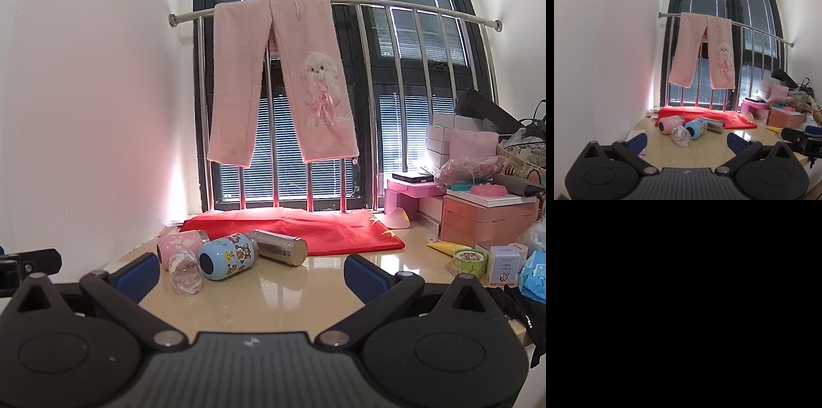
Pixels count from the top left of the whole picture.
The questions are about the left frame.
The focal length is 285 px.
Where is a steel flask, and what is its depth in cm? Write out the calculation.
Location: (280, 247)
Endpoints: (274, 261), (280, 234)
Size in the image = √((280 - 274)² + (261 - 234)²) = 28 px
True size ≈ 6.4 cm
Depth = focal length · true size / size in the image = 285 · 6.4 / 28 = 65.1 cm
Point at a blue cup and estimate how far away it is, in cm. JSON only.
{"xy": [227, 256], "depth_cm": 54.5}
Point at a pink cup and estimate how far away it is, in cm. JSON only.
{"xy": [178, 245], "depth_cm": 60.8}
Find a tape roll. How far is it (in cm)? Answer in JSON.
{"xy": [469, 260], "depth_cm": 41.7}
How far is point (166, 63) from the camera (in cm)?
102.0
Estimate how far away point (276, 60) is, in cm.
101.5
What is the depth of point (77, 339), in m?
0.048
